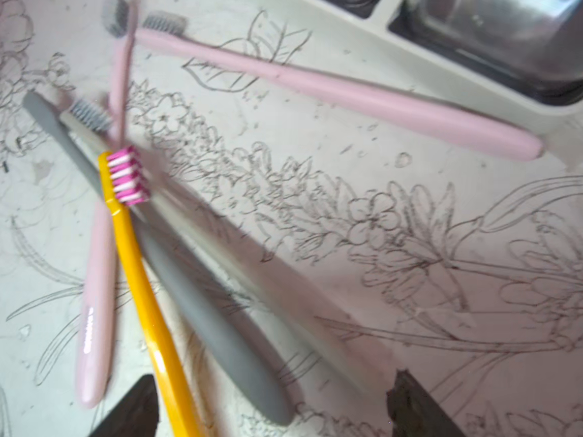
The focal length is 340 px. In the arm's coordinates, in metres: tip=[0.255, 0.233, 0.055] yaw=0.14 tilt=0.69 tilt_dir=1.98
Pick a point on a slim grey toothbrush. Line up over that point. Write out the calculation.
Slim grey toothbrush: pixel (243, 363)
Spot straight below the gripper: (299, 357)
Error right in the image: about -0.020 m
Error up in the image: about 0.000 m
Image right, in the arm's axes = (cos(yaw), sin(yaw)) = (cos(0.14), sin(0.14)) = (0.990, 0.140)
Image up, in the arm's axes = (-sin(yaw), cos(yaw)) = (-0.140, 0.990)
Move = error right * image right + error up * image up = -0.020 * (0.990, 0.140) + 0.000 * (-0.140, 0.990) = (-0.020, -0.003) m
Goal = tip + move = (0.255, 0.233) + (-0.020, -0.003) = (0.235, 0.230) m
Distance to move = sqrt((-0.020)^2 + (-0.003)^2) = 0.02022 m
Lined up already (within 0.02 m)? 0.02022 >= 0.02, so no
